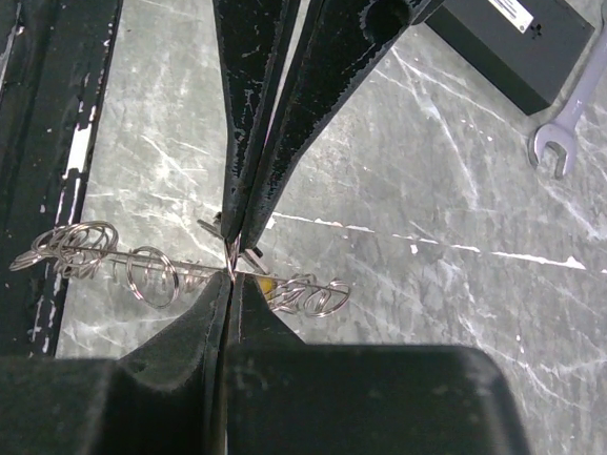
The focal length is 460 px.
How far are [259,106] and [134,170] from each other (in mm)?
234

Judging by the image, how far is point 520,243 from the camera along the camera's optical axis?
41.8 cm

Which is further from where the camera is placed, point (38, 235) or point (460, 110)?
point (460, 110)

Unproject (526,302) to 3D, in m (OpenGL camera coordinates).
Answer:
(0.190, -0.064, -0.413)

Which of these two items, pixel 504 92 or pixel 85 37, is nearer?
pixel 85 37

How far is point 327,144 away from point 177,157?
0.389ft

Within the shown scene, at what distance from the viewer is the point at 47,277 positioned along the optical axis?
282 millimetres

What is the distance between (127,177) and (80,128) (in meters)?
0.046

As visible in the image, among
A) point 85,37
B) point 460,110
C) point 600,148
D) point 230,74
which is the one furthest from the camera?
point 600,148

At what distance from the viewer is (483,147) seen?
0.417 m

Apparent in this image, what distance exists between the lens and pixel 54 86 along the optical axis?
0.296m

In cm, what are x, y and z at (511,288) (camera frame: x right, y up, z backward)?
(17.6, -5.2, -40.9)

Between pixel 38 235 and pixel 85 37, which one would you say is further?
pixel 85 37

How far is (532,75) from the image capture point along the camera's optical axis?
414mm

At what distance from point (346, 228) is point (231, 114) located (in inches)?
10.32

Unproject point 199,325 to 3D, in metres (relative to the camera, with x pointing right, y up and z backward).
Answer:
(-0.022, -0.021, -0.096)

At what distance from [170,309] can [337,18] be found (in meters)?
0.260

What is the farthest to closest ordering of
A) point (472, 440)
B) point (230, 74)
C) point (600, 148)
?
point (600, 148) > point (230, 74) > point (472, 440)

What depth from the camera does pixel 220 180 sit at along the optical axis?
1.088 ft

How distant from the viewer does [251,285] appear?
0.430ft

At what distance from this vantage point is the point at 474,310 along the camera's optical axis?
15.50 inches

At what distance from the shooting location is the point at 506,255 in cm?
41.1

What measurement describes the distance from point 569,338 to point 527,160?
16.2cm
